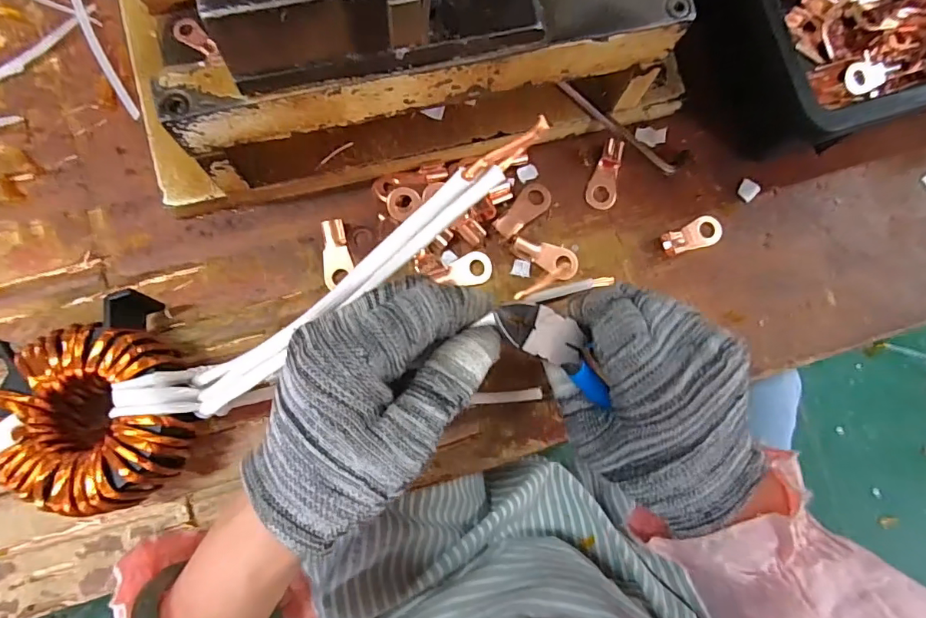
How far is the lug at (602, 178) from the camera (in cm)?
30.9
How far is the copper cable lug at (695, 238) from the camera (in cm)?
30.9
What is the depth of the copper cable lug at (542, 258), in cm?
30.1
